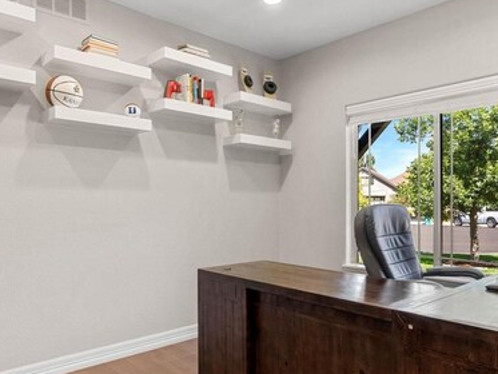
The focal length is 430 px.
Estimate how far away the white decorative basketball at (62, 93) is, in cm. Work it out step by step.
Edge pixels: (44, 91), (84, 91)
True span ≈ 26.0 cm
Apparent span = 84 − 44 = 40 px
Distance from the camera = focal length × true span ÷ apparent span = 430 × 26.0 ÷ 40 = 279.5 cm
